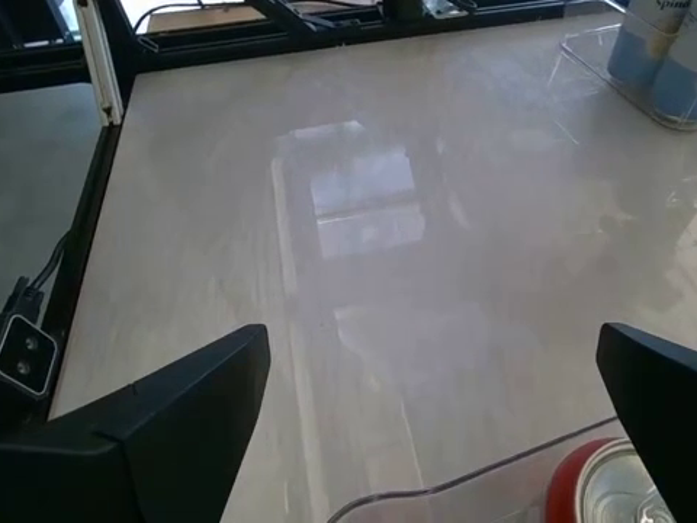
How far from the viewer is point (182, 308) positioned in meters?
0.38

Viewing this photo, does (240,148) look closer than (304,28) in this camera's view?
Yes

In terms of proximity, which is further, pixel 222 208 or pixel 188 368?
pixel 222 208

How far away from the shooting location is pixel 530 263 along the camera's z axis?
14.55 inches

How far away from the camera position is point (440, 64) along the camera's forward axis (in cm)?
58.2

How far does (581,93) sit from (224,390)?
0.56 meters

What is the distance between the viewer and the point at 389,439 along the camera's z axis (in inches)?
11.51

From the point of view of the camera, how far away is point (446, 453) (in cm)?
28.2

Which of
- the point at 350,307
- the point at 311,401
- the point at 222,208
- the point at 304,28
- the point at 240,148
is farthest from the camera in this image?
the point at 304,28

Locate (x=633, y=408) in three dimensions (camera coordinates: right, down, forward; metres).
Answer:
(0.057, 0.029, 0.089)

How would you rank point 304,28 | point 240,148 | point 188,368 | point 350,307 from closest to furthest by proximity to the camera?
1. point 188,368
2. point 350,307
3. point 240,148
4. point 304,28

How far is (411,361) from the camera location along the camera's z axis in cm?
32.6

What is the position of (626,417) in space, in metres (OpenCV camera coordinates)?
(0.057, 0.032, 0.091)

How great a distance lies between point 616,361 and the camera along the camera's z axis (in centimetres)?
9.5

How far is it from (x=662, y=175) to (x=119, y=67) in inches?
24.60

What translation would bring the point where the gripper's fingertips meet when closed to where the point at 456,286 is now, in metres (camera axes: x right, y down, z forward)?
(0.063, 0.001, 0.255)

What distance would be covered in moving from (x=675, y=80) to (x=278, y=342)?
45.6 cm

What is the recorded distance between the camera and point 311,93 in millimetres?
562

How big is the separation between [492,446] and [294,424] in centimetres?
12.5

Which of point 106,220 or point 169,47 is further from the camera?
point 169,47

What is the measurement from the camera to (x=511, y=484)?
10.50 inches

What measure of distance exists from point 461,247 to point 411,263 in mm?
44

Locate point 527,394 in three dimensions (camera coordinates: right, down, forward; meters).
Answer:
(0.118, 0.087, 0.300)

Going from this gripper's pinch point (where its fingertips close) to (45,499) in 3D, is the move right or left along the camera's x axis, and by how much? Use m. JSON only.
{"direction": "left", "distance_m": 0.052}

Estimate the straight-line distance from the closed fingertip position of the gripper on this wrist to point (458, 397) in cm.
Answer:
21.5

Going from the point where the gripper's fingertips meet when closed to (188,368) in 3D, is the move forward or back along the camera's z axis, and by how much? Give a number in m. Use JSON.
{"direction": "back", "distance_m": 0.023}
